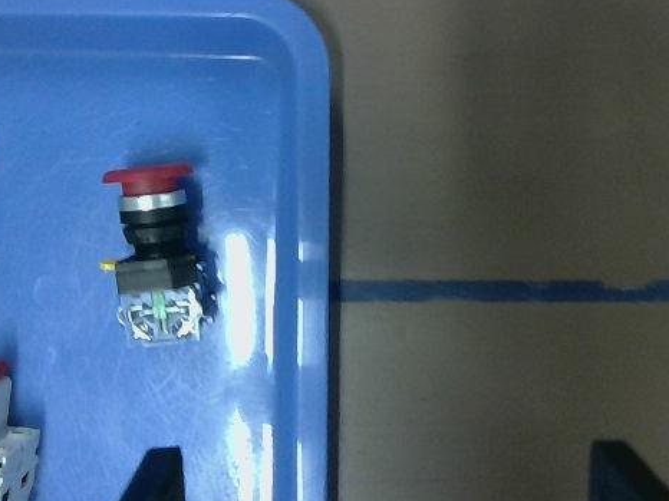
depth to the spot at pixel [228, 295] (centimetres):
31
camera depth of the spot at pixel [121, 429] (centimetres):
32
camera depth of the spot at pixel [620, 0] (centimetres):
30
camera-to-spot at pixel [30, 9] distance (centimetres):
28
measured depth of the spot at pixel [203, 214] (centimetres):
31
